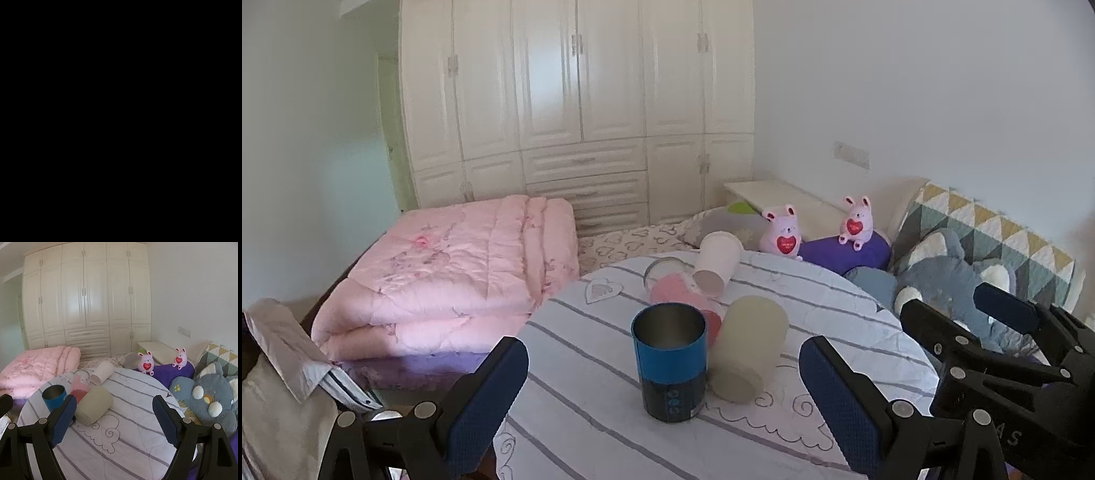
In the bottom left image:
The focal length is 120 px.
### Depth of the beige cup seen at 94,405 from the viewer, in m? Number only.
0.279

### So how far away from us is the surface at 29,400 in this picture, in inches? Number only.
13.6

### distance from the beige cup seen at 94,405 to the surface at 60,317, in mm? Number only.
1912

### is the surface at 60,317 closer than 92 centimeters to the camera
no

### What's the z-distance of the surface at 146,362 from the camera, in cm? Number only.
76.5

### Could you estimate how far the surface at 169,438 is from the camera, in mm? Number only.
67

